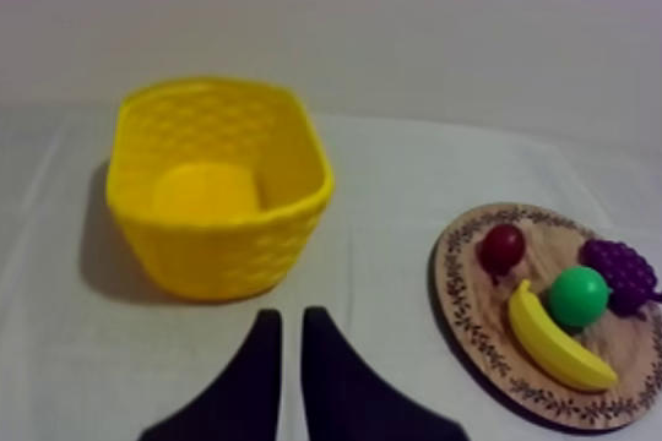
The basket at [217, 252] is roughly 18.3 centimeters across.
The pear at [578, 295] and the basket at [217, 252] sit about 36.1 centimeters from each other.
